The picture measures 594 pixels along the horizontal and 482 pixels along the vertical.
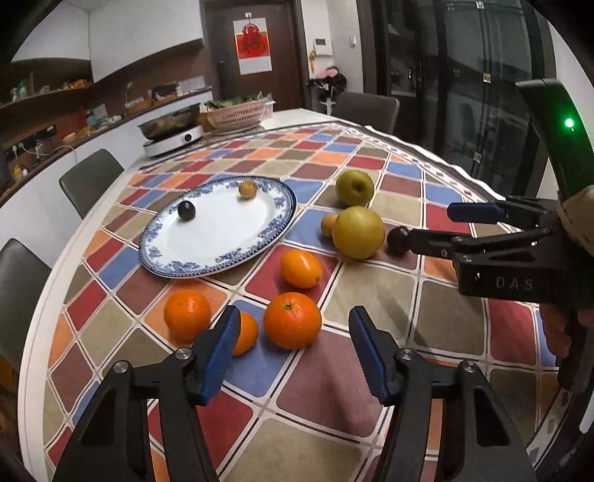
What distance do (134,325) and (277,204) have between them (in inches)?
8.74

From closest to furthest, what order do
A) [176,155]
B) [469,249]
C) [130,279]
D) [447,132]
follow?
[469,249], [130,279], [176,155], [447,132]

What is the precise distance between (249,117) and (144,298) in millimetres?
715

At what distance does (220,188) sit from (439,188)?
36.4 cm

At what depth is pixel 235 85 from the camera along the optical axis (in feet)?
5.926

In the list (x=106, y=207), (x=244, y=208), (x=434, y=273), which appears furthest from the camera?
(x=106, y=207)

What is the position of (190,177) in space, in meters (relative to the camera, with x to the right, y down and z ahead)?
(-0.227, -0.163, 0.444)

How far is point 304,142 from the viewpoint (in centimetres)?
52.7

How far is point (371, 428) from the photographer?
0.106 m

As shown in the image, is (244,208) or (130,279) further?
(244,208)

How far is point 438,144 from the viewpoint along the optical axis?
116.7cm

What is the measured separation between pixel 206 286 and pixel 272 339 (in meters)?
0.097

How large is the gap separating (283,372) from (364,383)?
0.057 metres

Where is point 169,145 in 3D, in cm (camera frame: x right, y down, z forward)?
(-43.0, -36.8, 64.3)

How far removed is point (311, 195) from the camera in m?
0.318

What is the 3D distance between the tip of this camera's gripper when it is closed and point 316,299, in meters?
0.061

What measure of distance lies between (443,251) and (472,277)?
0.038m

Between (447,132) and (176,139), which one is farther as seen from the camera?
(447,132)

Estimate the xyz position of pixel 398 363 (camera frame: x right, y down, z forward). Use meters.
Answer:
(0.039, 0.041, 0.072)

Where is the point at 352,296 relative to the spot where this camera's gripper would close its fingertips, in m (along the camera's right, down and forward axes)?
(0.049, 0.003, 0.056)

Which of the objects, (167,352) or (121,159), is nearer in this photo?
(167,352)

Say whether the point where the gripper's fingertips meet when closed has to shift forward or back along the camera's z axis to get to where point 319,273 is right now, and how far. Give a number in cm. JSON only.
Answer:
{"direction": "forward", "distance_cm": 5.7}

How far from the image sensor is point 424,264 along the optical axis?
0.203m

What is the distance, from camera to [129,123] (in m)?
1.315

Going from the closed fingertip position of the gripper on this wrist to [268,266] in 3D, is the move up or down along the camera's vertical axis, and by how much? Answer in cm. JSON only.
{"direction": "up", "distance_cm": 2.1}

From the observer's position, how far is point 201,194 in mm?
344

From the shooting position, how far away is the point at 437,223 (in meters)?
0.249
